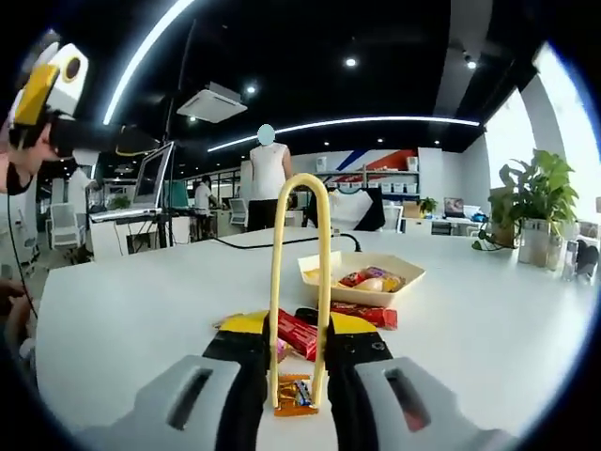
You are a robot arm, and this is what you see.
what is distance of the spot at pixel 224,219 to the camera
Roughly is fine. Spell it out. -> four hundred seven centimetres
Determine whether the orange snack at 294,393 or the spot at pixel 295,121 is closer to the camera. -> the orange snack at 294,393
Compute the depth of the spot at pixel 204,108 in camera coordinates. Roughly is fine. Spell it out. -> two hundred fifty-eight centimetres
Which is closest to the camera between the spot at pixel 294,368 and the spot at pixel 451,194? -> the spot at pixel 294,368
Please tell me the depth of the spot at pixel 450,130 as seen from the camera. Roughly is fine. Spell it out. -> three hundred twenty-four centimetres
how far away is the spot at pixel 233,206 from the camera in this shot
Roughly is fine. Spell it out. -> three hundred eighty-four centimetres
